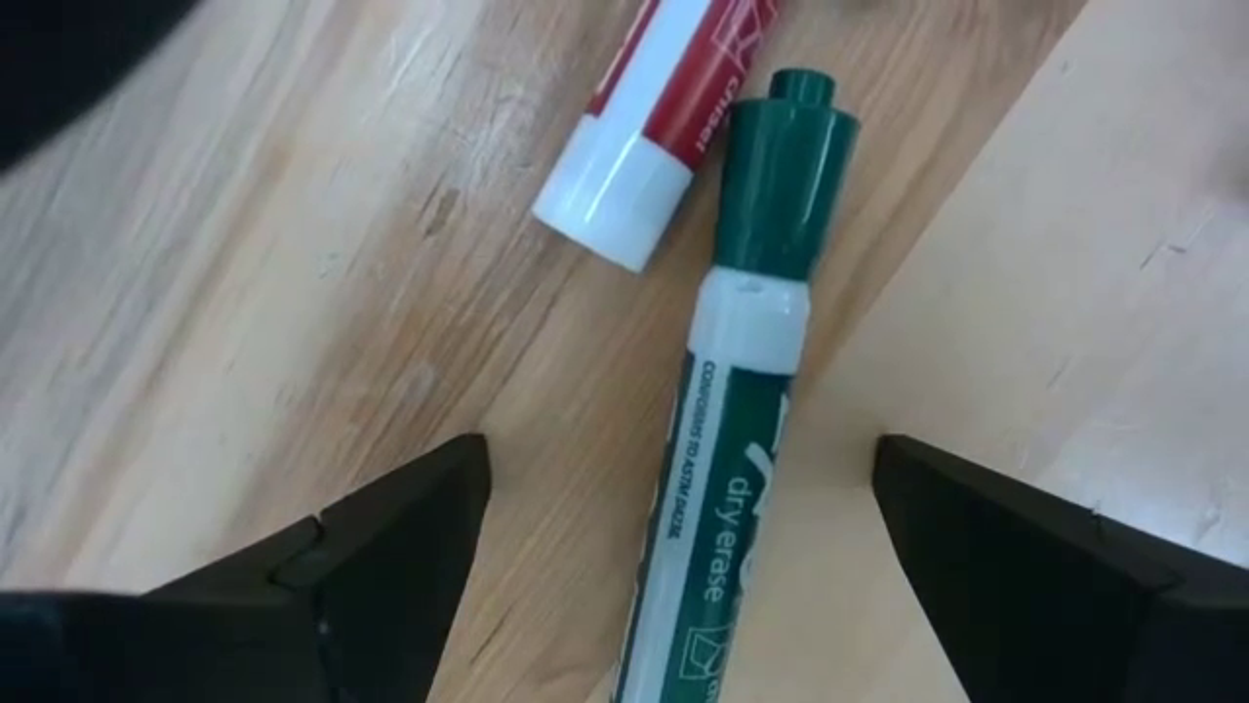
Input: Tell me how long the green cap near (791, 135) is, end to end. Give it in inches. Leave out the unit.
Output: 1.1
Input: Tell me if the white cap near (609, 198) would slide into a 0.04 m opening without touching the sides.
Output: Yes.
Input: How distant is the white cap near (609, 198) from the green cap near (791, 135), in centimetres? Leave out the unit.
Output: 2.5
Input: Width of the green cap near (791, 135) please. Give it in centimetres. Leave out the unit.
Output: 1.6
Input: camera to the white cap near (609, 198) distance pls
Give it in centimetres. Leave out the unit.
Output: 8.5
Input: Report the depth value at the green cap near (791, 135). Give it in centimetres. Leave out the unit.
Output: 8.2
